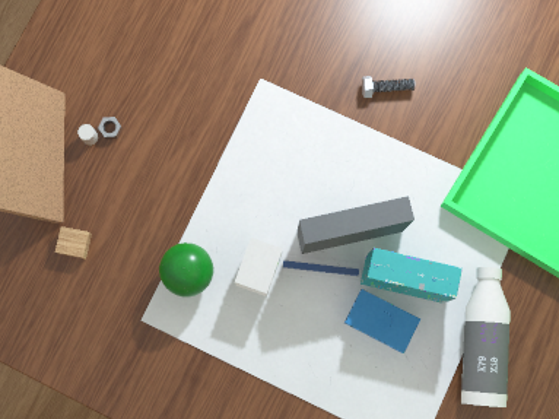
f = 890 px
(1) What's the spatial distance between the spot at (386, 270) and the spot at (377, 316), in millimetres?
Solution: 85 mm
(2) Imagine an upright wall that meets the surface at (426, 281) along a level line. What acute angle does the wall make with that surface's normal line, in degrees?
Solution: 0 deg
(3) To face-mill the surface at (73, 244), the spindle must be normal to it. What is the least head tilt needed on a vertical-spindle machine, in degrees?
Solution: 0 deg
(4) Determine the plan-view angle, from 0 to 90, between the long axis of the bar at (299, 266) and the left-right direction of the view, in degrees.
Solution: 6 deg
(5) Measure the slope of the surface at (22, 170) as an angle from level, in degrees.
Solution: 66 deg
